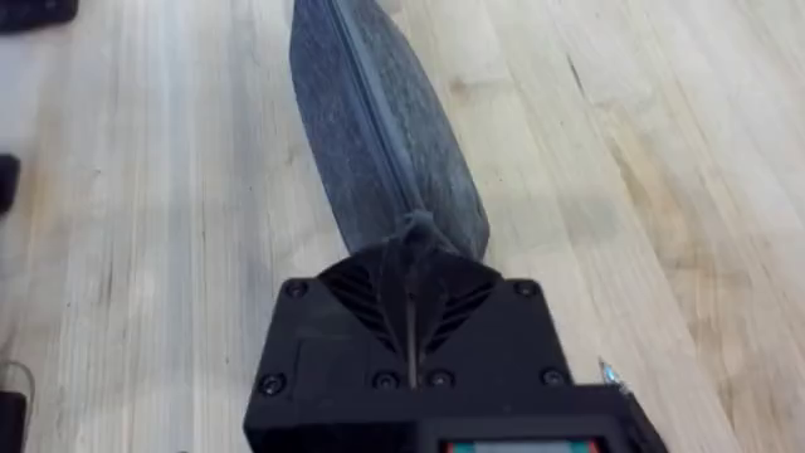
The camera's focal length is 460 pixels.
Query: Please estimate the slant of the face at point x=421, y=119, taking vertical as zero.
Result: 41°
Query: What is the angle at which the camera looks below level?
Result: 68°
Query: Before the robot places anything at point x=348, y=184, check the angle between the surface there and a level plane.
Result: 59°
